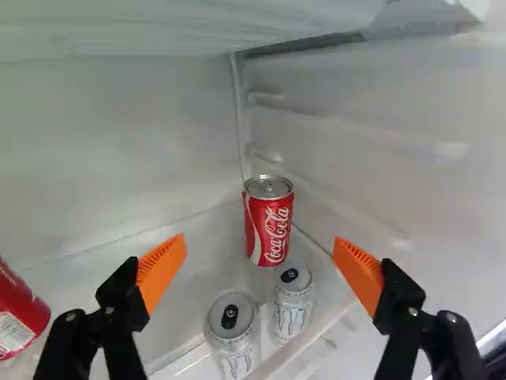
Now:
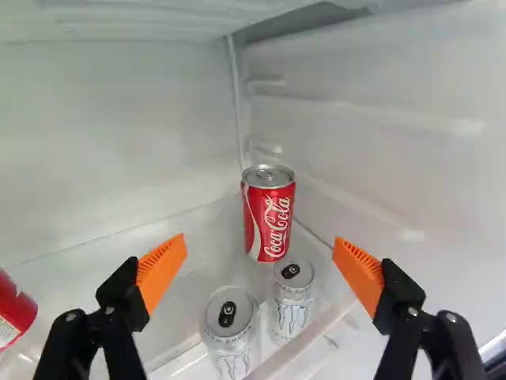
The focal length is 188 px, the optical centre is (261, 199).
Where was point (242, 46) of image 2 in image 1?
[243, 60]
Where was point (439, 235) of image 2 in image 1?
[426, 244]
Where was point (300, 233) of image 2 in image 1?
[299, 240]
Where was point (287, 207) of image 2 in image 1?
[286, 216]
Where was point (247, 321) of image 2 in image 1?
[249, 323]
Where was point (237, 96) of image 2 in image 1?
[238, 106]
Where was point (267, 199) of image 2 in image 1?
[267, 209]
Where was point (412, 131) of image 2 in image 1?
[401, 149]
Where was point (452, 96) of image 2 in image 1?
[437, 119]
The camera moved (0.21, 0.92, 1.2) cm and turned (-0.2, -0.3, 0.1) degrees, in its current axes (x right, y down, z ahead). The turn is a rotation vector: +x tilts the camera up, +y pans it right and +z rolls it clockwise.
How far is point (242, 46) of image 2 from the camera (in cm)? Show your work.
Match in image 1: (243, 60)
Lens distortion: small
Corrected for the turn = (243, 60) rotated by (0.2, 0.3, -0.1) degrees = (244, 59)
Disparity in y = 59 - 46 = 13 px
Pixels from centre = 59 - 199 = -140 px
Depth = (focal length * move down - pixels from centre * move ahead) / disparity = (188 * 0.92 - (-140) * 1.2) / 13 = (172.96 - (-168)) / 13 = 340.96 / 13 = 26.2 cm
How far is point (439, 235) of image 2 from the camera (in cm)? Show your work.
Match in image 1: (426, 244)
Lens distortion: small
Corrected for the turn = (426, 244) rotated by (0.2, 0.3, -0.1) degrees = (428, 243)
Disparity in x = 428 - 439 = -11 px
Pixels from centre = 428 - 261 = 167 px
Depth = (focal length * move right - pixels from centre * move ahead) / disparity = (188 * 0.21 - 167 * 1.2) / (-11) = (39.48 - 200.4) / (-11) = -160.92 / (-11) = 14.6 cm
